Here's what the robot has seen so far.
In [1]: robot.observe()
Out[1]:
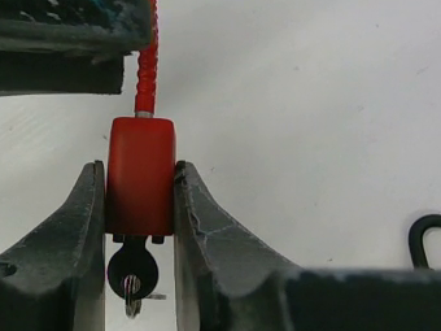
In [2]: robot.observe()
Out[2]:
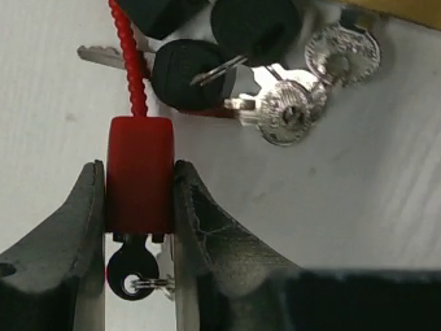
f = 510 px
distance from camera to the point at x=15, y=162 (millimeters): 186
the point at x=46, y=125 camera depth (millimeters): 180
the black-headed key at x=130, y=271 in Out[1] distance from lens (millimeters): 121
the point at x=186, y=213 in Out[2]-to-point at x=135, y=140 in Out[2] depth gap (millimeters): 26
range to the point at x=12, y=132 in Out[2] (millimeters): 184
